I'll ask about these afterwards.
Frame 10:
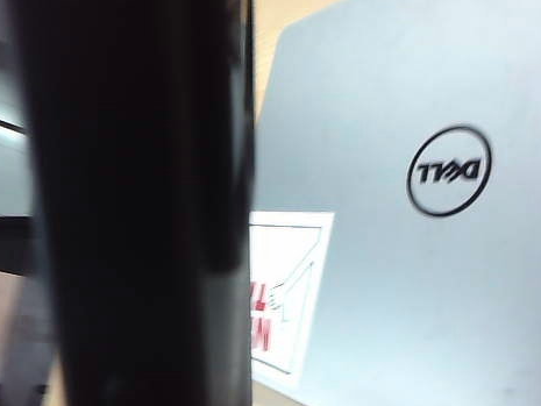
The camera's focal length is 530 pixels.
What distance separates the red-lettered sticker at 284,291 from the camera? About 28.5 cm.
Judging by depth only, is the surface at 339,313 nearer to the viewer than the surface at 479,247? No.
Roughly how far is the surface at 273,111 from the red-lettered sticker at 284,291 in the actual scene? About 12.5 cm.
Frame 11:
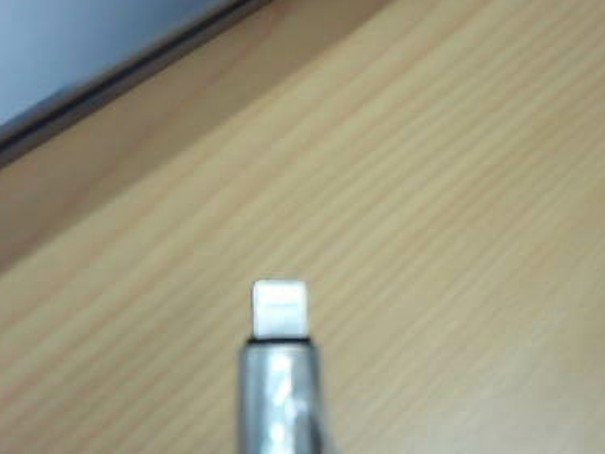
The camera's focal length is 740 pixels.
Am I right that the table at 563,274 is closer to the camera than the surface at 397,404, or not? No.
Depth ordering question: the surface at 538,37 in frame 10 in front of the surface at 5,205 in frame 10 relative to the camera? Yes.
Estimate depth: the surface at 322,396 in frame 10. About 24.0 cm.
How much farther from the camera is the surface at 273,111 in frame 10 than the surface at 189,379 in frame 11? 18.8 cm.
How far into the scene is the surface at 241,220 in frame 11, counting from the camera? About 17.8 cm.
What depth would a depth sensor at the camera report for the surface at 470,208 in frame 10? About 20.6 cm.
